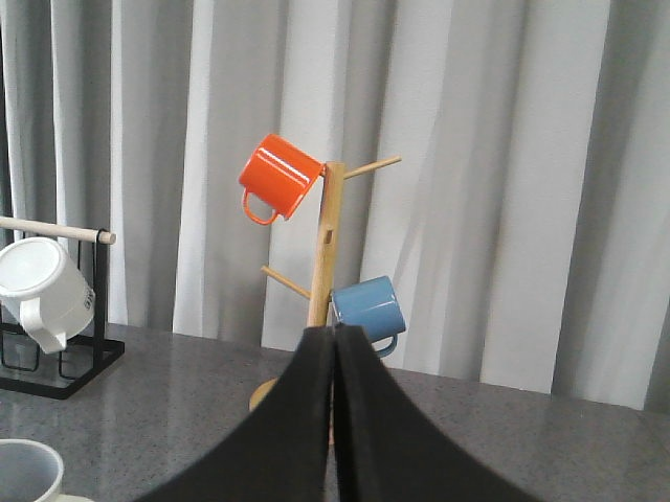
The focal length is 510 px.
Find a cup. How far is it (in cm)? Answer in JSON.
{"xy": [280, 173], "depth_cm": 52.6}
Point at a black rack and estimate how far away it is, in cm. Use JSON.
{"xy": [45, 377], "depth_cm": 60.2}
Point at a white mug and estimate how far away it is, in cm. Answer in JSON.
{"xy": [31, 465], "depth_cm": 34.9}
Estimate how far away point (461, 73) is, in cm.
63.4
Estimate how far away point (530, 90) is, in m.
0.635
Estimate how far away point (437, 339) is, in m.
0.720
